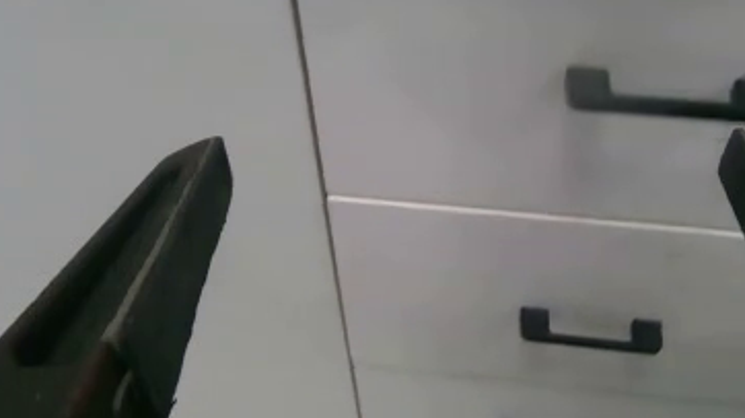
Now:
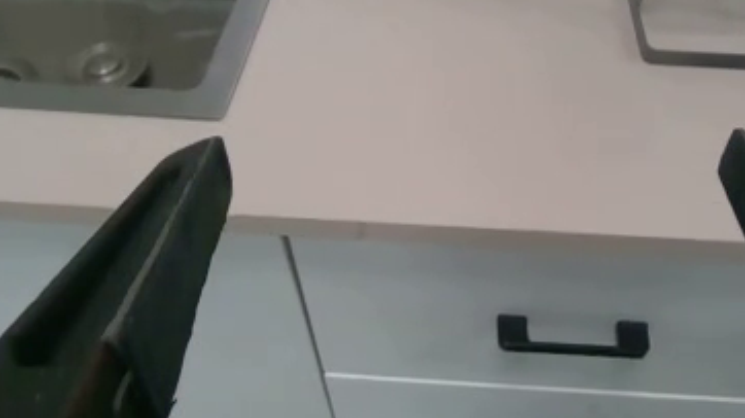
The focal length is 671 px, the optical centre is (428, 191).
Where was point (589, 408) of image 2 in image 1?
[665, 258]
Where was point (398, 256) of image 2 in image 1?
out of view
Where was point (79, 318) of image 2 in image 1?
on the gripper
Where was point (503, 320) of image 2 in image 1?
[578, 57]
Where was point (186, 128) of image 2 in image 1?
out of view
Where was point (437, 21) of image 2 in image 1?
out of view
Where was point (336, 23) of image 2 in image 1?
out of view
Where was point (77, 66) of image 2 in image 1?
out of view
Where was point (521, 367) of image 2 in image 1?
[592, 171]
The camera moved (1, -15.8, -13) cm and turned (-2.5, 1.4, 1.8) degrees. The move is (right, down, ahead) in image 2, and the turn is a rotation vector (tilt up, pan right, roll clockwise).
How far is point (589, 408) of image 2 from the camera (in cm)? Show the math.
In image 1: (665, 258)
Lens distortion: small
Corrected for the turn = (665, 258) rotated by (2.5, -1.4, -1.8) degrees = (648, 221)
Parallax in y = 221 - 408 = -187 px
Pixels from centre = 221 - 191 = 30 px
Depth = (focal length * move down - pixels from centre * move ahead) / parallax = (671 * (-15.8) - 30 * (-13)) / (-187) = (-10601.8 - (-390)) / (-187) = -10211.8 / (-187) = 54.6 cm
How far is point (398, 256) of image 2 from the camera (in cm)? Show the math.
In image 1: out of view, so can't triangulate
Depth: about 37.0 cm
